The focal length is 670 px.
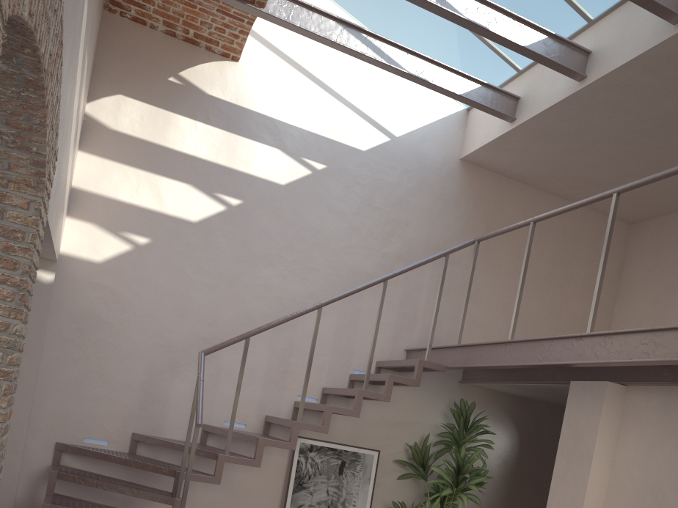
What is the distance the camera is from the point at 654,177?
4289mm

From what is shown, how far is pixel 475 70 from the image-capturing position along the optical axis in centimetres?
690

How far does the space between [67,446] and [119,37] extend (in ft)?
11.3

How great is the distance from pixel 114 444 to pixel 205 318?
1382 mm

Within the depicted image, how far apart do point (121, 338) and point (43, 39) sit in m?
3.49

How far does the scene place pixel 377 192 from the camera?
693cm

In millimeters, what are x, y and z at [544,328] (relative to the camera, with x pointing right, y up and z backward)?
(2277, -806, -7418)

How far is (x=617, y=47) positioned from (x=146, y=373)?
177 inches

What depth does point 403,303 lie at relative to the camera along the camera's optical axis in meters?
6.85

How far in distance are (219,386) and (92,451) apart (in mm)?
1265

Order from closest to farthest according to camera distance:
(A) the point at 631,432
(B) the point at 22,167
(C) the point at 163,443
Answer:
(B) the point at 22,167
(A) the point at 631,432
(C) the point at 163,443

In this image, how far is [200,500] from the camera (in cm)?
578

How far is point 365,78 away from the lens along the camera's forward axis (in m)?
7.08

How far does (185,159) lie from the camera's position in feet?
20.7

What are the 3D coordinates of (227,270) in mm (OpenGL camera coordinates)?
(-1012, -152, -6261)

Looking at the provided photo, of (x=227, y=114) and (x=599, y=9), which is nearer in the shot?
(x=599, y=9)

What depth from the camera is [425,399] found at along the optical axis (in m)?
6.76

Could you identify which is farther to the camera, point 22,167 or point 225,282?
point 225,282

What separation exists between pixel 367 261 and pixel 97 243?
8.17 ft

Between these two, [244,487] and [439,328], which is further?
[439,328]

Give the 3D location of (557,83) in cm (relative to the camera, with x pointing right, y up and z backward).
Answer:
(179, 134, -602)

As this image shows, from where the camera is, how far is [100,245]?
5910mm

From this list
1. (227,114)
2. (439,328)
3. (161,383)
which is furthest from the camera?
(439,328)
